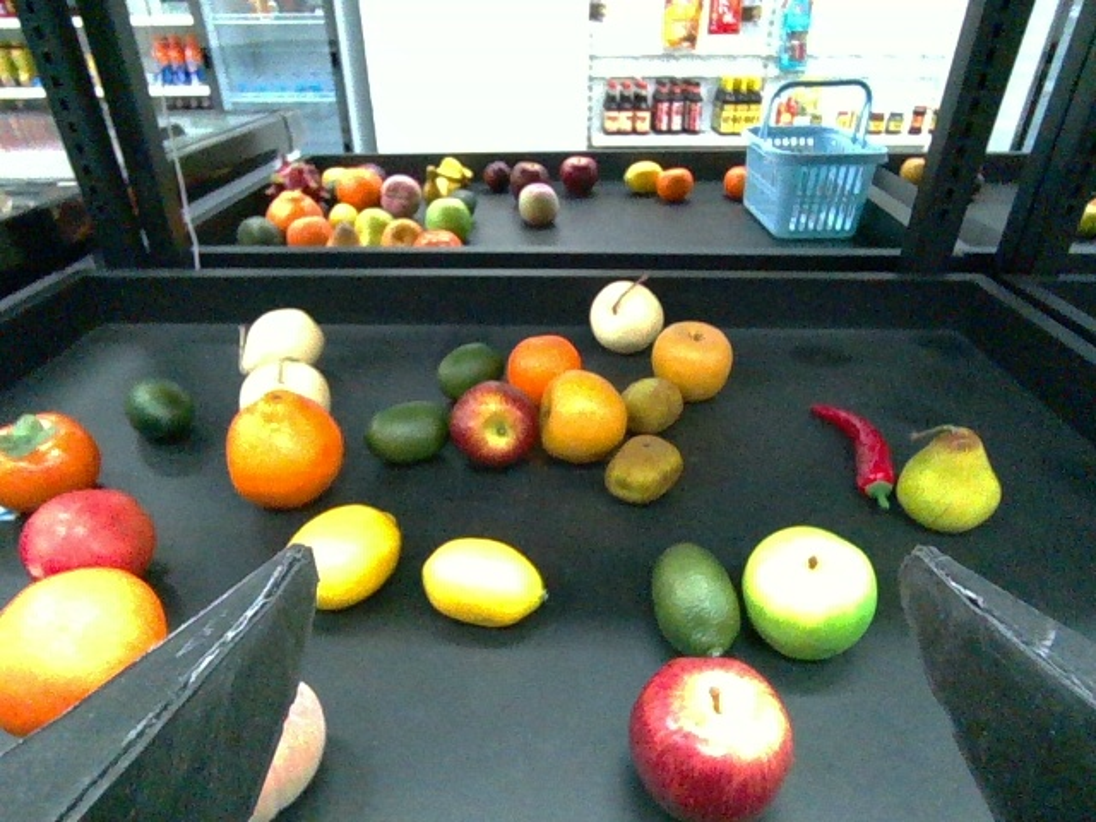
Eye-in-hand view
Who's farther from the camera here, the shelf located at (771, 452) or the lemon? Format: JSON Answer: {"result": "shelf"}
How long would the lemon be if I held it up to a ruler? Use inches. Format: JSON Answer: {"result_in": 3.4}
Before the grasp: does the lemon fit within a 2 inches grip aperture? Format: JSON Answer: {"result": false}
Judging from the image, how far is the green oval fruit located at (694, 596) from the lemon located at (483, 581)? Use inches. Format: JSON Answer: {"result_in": 5.6}
